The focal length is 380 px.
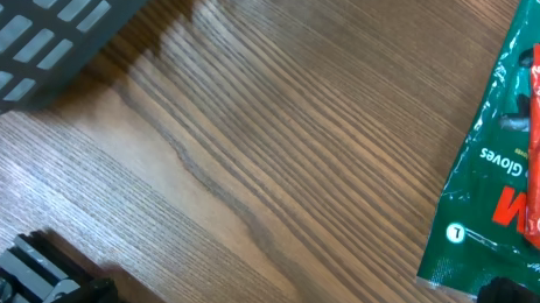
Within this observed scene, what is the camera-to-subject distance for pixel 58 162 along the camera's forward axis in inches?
12.45

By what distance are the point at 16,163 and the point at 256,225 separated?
0.197 meters

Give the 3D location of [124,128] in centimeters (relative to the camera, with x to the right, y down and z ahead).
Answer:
(-11.5, -1.8, 31.4)

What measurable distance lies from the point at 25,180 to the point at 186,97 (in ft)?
0.472

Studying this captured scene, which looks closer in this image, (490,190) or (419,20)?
(490,190)

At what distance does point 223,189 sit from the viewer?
0.303 m

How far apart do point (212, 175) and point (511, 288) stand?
0.245 metres

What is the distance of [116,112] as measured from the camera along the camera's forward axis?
31.5cm

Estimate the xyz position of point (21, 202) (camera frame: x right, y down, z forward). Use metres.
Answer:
(-0.196, 0.041, 0.316)

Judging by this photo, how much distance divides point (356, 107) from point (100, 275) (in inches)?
9.49

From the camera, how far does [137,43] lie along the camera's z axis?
318mm

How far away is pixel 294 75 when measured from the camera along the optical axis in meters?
0.304

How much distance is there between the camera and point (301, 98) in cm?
30.2

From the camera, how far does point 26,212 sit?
0.315m

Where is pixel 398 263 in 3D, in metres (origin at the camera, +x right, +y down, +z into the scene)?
(0.101, 0.088, 0.285)

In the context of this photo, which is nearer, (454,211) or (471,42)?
(454,211)

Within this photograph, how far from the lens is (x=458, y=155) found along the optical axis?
277 millimetres

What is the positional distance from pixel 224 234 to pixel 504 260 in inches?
8.39

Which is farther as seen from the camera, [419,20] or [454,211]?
[419,20]

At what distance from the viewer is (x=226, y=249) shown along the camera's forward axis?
29.9cm

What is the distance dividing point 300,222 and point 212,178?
7.7 cm
